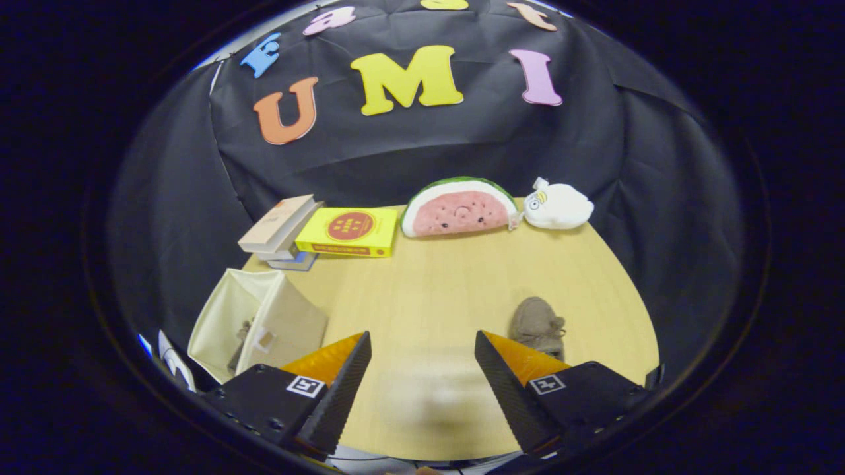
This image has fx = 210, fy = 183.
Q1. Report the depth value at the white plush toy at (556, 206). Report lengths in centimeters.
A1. 47.1 cm from the camera.

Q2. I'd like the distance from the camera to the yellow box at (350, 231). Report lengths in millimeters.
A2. About 540 mm from the camera.

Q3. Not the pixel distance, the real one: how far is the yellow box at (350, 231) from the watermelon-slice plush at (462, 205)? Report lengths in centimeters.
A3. About 29.9 cm.

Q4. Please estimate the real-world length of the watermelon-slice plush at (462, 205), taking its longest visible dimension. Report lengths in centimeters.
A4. It's about 28.3 cm long.

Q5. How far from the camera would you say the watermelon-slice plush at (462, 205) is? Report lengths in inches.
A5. Depth: 20.0 in.

